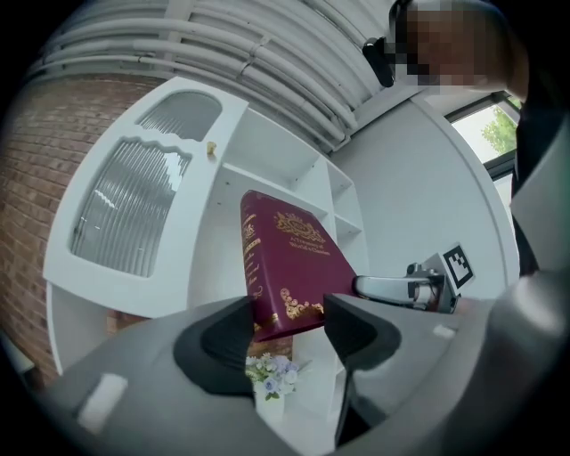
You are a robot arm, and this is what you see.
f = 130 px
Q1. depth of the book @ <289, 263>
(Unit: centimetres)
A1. 11.2 cm

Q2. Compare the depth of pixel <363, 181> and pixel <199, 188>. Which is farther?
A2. pixel <363, 181>

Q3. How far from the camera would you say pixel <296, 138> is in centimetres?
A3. 51.0 cm

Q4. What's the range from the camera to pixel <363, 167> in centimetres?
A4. 103.1 cm

